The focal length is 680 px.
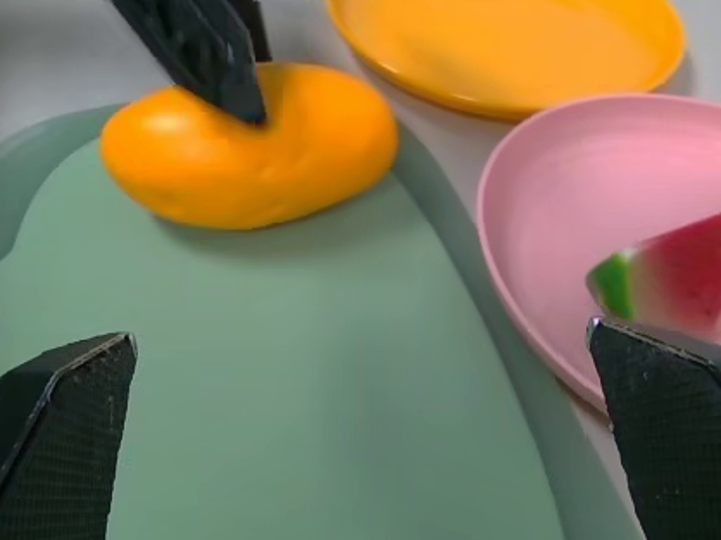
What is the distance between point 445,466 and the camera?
217 millimetres

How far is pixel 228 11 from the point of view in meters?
0.24

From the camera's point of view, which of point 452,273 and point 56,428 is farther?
point 452,273

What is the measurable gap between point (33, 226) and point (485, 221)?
17.9 cm

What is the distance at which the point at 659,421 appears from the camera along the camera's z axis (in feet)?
0.28

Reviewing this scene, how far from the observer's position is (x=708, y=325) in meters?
0.24

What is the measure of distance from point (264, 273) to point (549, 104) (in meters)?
0.18

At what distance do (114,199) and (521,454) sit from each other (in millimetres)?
186

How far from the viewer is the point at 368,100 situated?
0.26 metres

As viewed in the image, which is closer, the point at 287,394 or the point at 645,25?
the point at 287,394

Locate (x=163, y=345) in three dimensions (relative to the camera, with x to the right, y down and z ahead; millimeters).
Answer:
(-70, 27, 235)

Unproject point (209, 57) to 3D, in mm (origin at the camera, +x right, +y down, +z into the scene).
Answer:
(-53, -74, 237)

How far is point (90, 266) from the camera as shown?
0.25m

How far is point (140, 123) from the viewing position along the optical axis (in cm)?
24.2

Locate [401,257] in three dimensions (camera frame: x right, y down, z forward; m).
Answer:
(0.015, -0.004, 0.273)

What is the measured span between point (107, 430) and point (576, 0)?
427 mm

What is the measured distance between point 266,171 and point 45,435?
186mm

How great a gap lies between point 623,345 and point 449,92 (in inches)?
10.13

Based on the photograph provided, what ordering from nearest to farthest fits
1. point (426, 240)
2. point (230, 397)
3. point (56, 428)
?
point (56, 428), point (230, 397), point (426, 240)

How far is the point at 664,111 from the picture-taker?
341 millimetres

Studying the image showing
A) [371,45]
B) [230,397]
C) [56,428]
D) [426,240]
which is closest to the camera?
[56,428]

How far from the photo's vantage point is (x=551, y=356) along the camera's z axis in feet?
0.77
